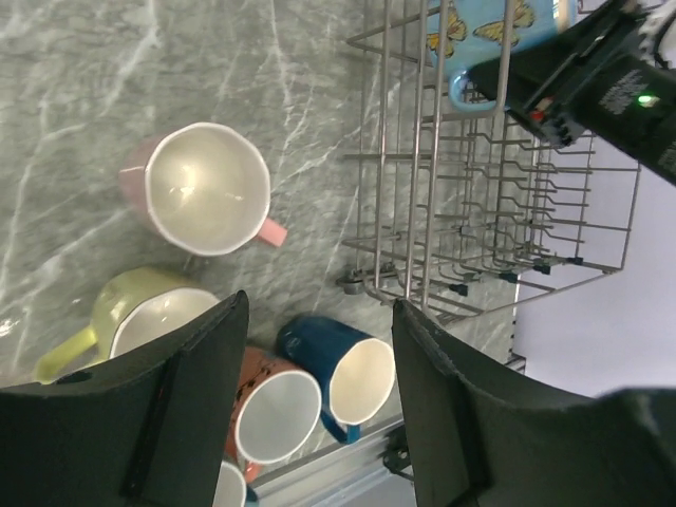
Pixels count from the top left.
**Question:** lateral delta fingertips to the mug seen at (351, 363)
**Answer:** Roughly 1.9 centimetres to the right.

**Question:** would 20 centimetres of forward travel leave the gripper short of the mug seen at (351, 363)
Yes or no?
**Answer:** No

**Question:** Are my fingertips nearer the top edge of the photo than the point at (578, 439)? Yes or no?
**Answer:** Yes.

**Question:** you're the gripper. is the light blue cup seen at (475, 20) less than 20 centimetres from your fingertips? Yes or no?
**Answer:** No

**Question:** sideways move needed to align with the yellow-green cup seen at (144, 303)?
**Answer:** Something like 11.0 centimetres to the left.

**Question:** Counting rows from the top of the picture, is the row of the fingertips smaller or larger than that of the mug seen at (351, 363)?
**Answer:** The row number is smaller for the fingertips.

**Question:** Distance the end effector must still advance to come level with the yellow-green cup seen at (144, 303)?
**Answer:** 5.2 centimetres in the pointing direction.

